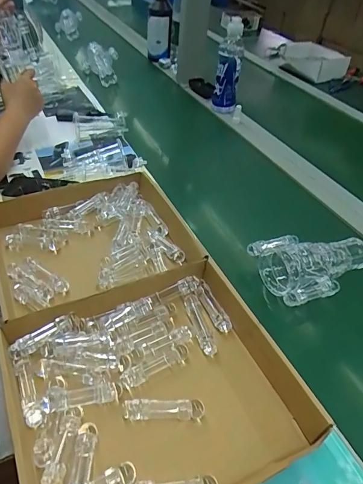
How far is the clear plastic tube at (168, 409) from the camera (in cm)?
43.0
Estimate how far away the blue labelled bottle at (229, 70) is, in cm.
101.8
